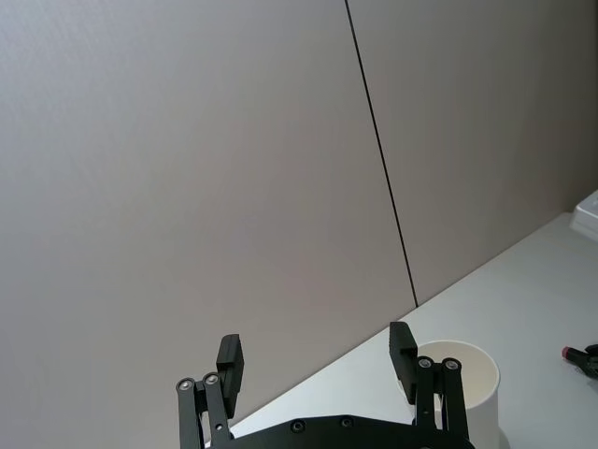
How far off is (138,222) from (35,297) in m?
0.121

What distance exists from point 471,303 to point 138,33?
58.4 cm

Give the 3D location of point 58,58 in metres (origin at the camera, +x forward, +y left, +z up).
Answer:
(0.349, 0.233, 0.154)

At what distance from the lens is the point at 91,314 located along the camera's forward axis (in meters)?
0.388

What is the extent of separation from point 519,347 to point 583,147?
0.528m

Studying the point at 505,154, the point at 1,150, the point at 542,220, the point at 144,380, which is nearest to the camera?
the point at 1,150

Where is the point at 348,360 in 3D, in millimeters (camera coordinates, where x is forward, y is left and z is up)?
(538, -70, -207)

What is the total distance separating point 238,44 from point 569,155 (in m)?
0.704

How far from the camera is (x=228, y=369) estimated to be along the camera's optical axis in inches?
6.43

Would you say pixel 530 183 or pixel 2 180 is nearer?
pixel 2 180

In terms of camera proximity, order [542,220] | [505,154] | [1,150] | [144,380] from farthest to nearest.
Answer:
[542,220] → [505,154] → [144,380] → [1,150]

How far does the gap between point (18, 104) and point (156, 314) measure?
0.251 metres

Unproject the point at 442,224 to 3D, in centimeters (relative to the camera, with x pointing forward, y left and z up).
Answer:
(61.5, -23.7, -0.9)

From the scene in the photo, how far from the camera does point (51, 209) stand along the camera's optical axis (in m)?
0.361

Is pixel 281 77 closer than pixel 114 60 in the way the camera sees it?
No

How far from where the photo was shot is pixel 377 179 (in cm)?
54.4

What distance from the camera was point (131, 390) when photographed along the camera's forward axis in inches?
16.35

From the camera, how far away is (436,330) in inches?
21.47

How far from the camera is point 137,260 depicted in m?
0.404

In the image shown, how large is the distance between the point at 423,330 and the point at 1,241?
533 millimetres

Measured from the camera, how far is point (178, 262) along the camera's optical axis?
0.426 m

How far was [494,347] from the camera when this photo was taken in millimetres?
486
